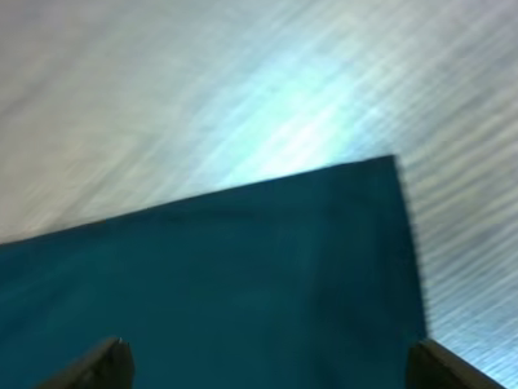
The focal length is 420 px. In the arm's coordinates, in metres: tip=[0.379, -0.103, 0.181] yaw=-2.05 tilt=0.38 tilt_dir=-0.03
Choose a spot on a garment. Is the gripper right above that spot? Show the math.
Garment: pixel (252, 279)
Going straight down, the gripper lands at: (317, 235)
Gap right in the image ≈ -0.043 m
Gap up in the image ≈ -0.032 m
Image right, in the arm's axes = (cos(yaw), sin(yaw)) = (cos(-2.05), sin(-2.05)) = (-0.461, -0.887)
Image up, in the arm's axes = (-sin(yaw), cos(yaw)) = (0.887, -0.461)
Move = gap right × image right + gap up × image up = -0.043 × (-0.461, -0.887) + (-0.032) × (0.887, -0.461) = (-0.009, 0.053) m
Target = tip + move = (0.379, -0.103) + (-0.009, 0.053) = (0.370, -0.050) m
Distance to move = √((-0.009)² + 0.053²) = 0.054 m
Lined up (within 0.02 m)? 0.054 ≥ 0.02, so no
